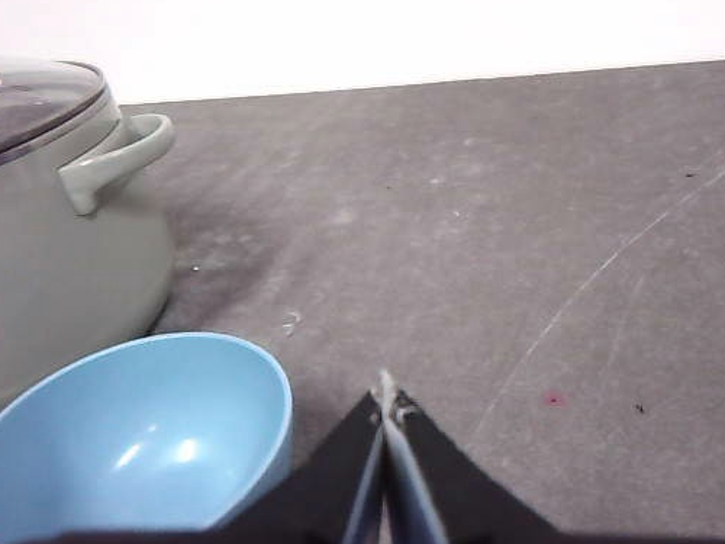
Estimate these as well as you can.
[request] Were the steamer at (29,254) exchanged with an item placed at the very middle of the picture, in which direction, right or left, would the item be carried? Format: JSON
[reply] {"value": "left"}
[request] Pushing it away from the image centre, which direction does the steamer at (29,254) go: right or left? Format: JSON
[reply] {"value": "left"}
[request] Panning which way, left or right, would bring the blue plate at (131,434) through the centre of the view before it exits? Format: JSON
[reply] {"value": "left"}
